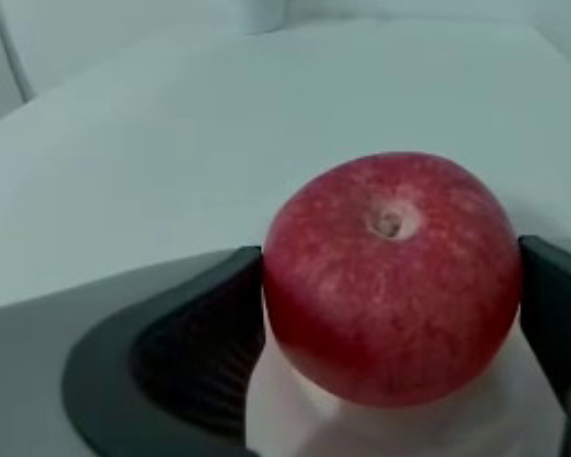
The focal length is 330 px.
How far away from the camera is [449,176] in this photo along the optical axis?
0.312 feet

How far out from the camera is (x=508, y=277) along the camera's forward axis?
0.089m

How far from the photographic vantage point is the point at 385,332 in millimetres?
89

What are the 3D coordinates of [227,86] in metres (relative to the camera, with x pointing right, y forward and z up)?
(-0.064, 0.319, 0.135)

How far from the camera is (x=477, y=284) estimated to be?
0.086 meters

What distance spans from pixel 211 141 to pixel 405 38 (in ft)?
0.924

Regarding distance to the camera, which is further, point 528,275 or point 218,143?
point 218,143

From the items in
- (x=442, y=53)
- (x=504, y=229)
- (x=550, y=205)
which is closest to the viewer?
(x=504, y=229)

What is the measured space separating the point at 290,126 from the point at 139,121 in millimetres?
144

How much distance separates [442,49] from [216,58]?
0.921 ft

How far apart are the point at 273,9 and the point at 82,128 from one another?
29.6 centimetres

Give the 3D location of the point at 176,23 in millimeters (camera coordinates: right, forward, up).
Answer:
(-240, 585, 379)

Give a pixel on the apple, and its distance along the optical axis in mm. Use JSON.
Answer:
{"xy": [394, 275], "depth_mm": 88}

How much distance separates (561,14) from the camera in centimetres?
29.8

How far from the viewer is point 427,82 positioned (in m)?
0.265

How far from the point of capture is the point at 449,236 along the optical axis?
0.089 m

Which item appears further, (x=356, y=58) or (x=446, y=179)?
(x=356, y=58)

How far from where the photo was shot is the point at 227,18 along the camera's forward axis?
17.24 inches
